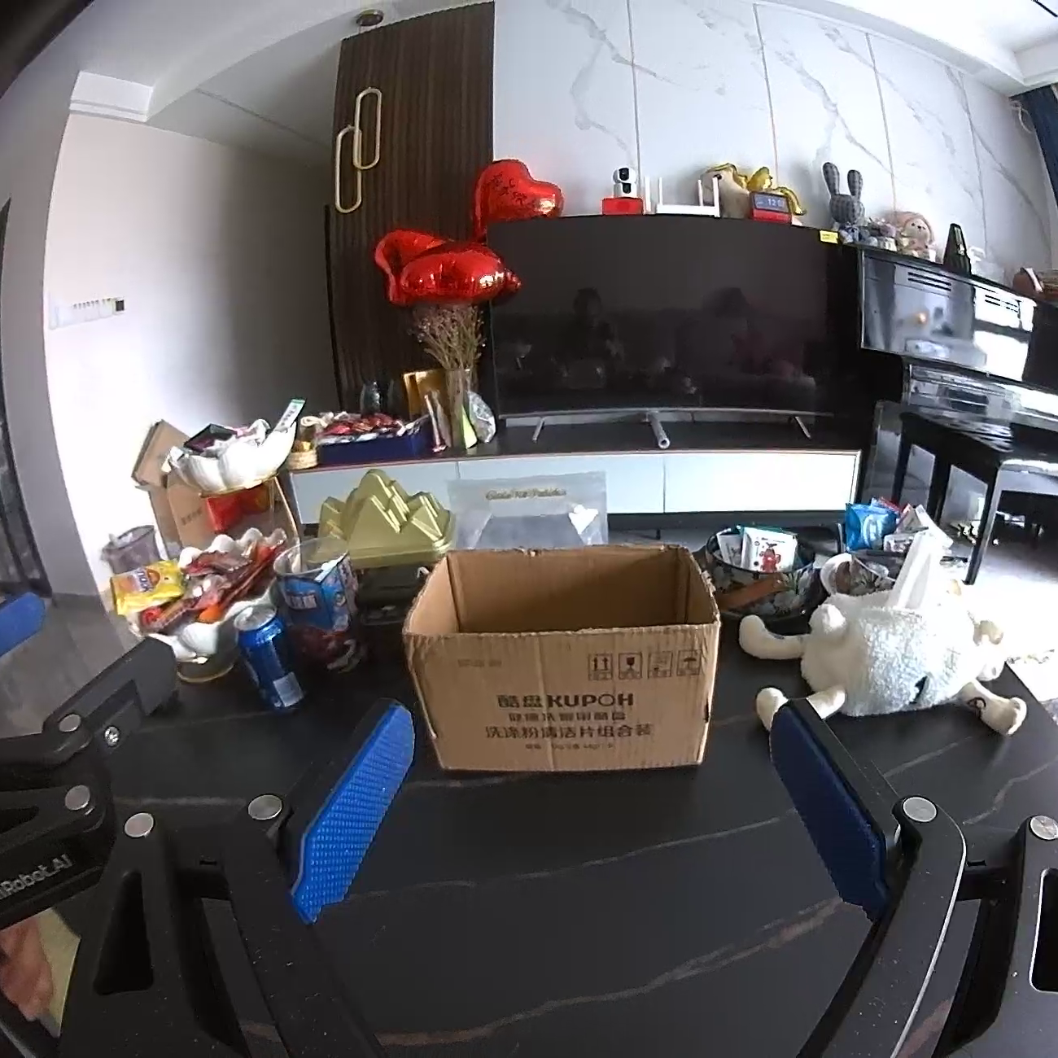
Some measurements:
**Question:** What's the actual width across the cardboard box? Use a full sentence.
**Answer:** The cardboard box is approximately 230 mm in width.

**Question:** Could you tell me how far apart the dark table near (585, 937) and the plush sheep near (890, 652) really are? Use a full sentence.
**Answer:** Going straight from the dark table to the plush sheep covers 362 mm.

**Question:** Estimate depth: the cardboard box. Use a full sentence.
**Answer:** The cardboard box appears at a camera distance of 353 mm.

